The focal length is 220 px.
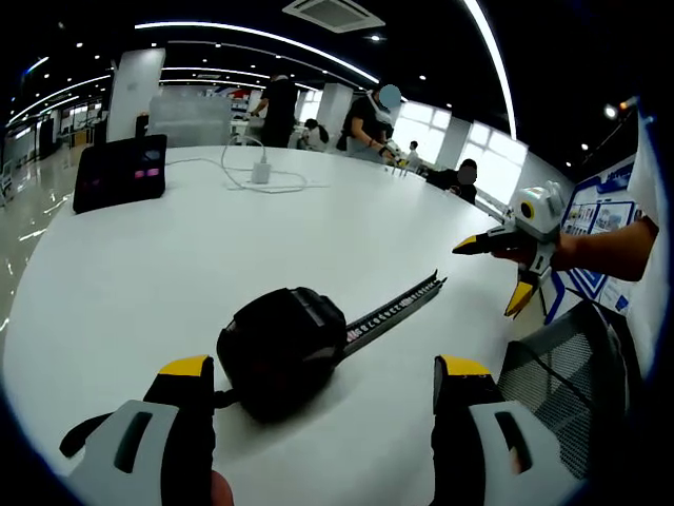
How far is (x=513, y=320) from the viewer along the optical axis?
1.008ft

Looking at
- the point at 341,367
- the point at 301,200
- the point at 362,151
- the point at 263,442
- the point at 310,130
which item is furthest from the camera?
the point at 310,130

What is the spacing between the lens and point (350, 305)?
0.834ft

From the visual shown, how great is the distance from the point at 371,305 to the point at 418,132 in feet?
20.062

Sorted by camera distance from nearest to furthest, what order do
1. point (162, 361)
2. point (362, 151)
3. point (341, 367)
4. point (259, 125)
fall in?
point (162, 361)
point (341, 367)
point (362, 151)
point (259, 125)

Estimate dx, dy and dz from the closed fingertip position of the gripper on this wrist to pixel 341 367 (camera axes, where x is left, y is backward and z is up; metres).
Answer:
(-0.006, -0.068, -0.041)

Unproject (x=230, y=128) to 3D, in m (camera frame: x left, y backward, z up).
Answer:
(0.534, -0.953, 0.680)

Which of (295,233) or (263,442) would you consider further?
(295,233)

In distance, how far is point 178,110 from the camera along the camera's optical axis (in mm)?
691

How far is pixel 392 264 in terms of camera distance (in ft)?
1.181

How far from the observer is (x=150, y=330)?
0.146 meters

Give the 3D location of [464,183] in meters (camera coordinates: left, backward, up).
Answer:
(-1.230, -1.703, 0.665)

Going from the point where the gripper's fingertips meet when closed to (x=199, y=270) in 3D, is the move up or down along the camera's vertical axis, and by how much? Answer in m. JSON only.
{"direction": "up", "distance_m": 0.042}

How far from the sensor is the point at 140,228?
252 millimetres

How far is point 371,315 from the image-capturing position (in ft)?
0.771

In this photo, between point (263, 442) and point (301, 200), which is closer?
point (263, 442)

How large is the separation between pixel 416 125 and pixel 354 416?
20.775 ft

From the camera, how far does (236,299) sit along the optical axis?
21.3cm

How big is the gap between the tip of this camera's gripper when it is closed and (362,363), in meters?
0.091

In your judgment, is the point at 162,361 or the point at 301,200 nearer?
the point at 162,361

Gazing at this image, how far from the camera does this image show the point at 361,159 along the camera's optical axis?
1.502m

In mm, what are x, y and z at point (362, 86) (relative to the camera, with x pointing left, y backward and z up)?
(-809, -4421, 4294)

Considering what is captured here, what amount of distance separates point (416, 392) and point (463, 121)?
5.837 metres

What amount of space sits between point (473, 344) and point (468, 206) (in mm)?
1406

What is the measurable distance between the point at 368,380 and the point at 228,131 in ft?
4.063

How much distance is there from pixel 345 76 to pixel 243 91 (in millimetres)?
3087

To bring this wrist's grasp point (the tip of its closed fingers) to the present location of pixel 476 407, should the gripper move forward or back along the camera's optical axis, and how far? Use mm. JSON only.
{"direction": "back", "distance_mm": 58}
